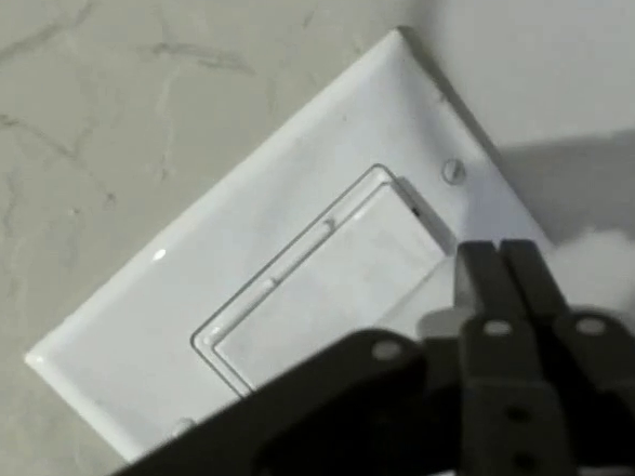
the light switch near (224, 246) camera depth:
21 centimeters
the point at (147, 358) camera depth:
20 centimeters
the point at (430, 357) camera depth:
13 centimeters
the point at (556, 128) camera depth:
24 centimeters
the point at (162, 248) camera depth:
20 centimeters
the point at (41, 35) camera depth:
18 centimeters
